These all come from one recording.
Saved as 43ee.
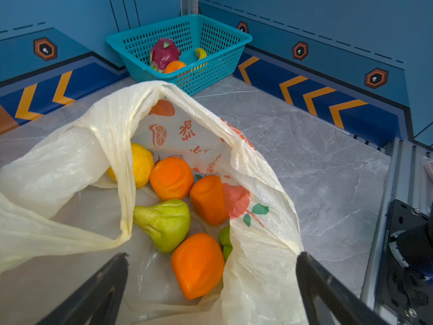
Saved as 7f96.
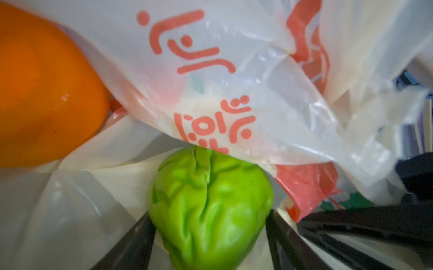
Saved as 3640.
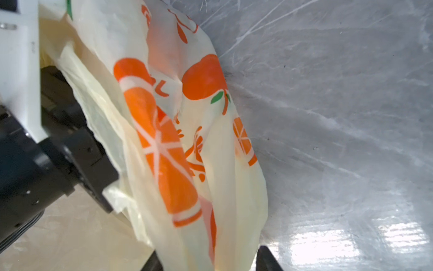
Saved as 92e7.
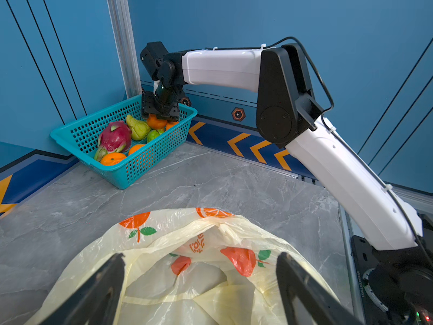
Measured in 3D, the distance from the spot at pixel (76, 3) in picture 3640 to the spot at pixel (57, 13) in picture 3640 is 1.1 cm.
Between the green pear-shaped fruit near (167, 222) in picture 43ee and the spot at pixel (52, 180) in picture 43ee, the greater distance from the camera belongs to the green pear-shaped fruit near (167, 222) in picture 43ee.
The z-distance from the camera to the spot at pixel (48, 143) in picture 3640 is 11.8 cm.
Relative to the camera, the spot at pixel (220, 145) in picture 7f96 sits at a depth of 7.6 cm.
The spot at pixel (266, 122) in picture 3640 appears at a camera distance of 19.3 cm.
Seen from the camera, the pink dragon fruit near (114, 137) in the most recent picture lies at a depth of 51.0 cm.
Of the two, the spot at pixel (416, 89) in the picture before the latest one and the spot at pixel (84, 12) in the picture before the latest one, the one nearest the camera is the spot at pixel (84, 12) in the picture before the latest one.
